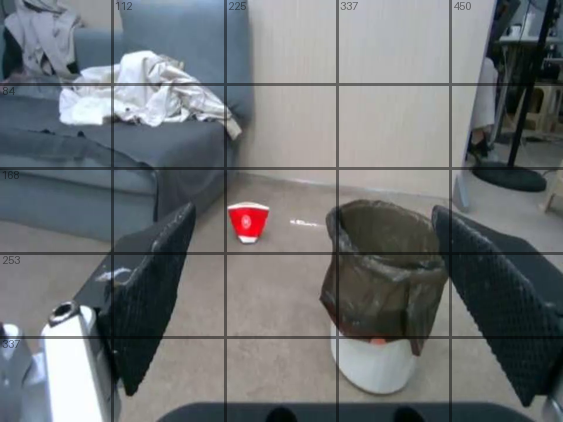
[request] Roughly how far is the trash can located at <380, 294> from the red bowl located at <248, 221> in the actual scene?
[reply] 59.9 cm
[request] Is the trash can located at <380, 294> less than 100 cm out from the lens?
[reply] yes
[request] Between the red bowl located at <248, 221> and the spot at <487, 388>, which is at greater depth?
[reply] the red bowl located at <248, 221>
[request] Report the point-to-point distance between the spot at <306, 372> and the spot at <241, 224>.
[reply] 50.9 cm
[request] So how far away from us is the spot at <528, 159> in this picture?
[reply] 231.8 cm
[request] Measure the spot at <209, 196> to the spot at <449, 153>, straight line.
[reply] 116.2 cm
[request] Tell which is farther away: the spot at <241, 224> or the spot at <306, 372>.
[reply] the spot at <241, 224>
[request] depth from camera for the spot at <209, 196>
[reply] 121.2 cm
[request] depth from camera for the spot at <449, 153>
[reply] 142.6 cm
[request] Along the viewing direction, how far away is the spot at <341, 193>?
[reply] 148.3 cm
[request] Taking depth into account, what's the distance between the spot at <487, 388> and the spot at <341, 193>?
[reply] 95.2 cm
